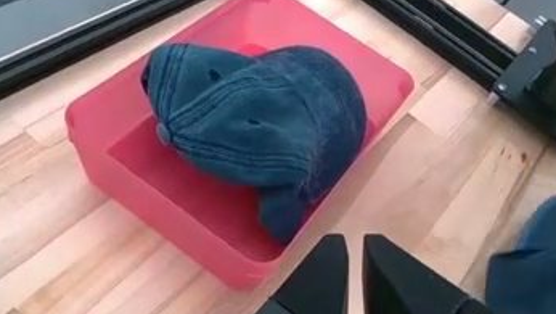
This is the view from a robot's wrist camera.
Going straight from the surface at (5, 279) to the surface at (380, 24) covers 19.1 inches.
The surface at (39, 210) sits 15.8 inches from the camera.
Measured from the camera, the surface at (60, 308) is 14.3 inches away.
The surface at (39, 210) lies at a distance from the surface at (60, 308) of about 3.2 inches.
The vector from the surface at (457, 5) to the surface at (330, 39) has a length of 10.5 inches.
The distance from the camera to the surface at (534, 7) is 99.7 inches.
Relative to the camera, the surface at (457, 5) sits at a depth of 27.4 inches.
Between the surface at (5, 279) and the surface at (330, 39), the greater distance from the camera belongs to the surface at (330, 39).
